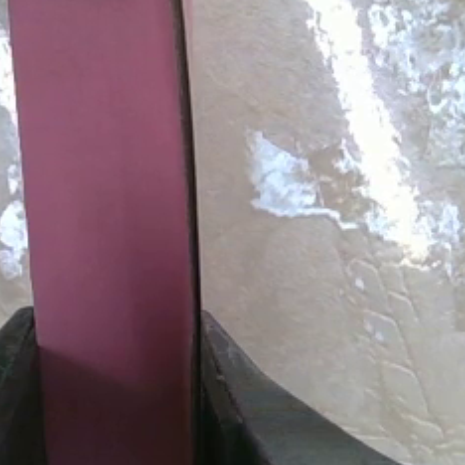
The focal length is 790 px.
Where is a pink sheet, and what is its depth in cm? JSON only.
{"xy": [98, 8], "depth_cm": 10.2}
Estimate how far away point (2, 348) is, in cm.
11.7
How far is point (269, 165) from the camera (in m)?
0.194
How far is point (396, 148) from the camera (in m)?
0.190
